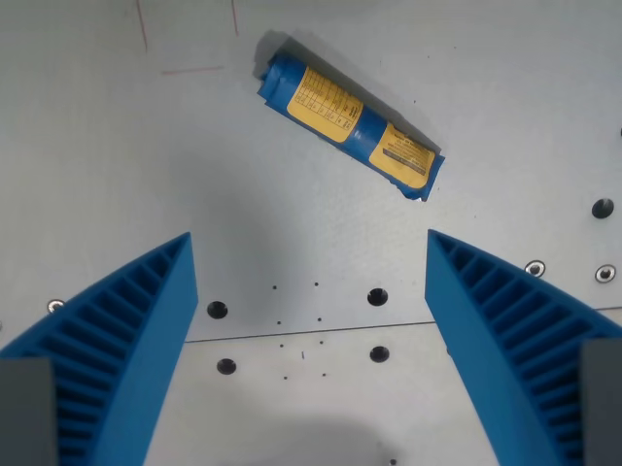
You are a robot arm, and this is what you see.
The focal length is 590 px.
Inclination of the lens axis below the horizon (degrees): 67
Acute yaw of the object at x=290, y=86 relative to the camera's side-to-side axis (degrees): 33
